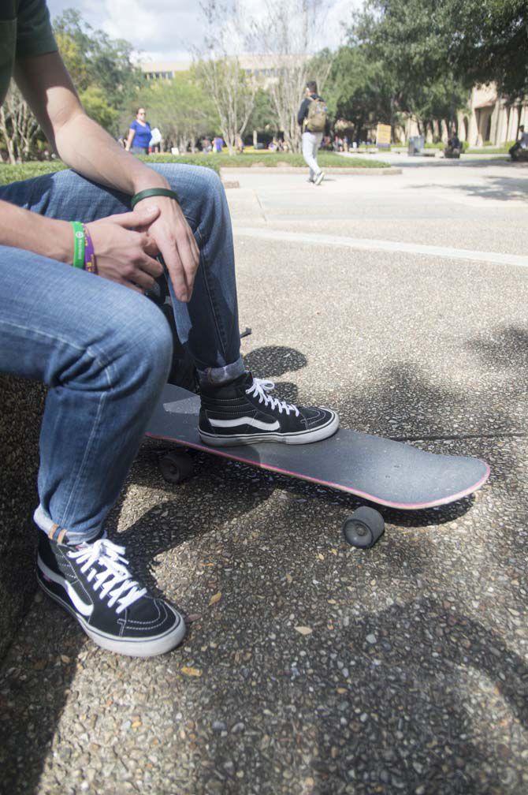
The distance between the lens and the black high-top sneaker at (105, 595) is 112.8 cm.
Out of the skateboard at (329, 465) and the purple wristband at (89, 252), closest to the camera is the purple wristband.
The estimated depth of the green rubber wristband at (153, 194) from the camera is 125.7 cm.
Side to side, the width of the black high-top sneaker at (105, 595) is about 12.0 cm.
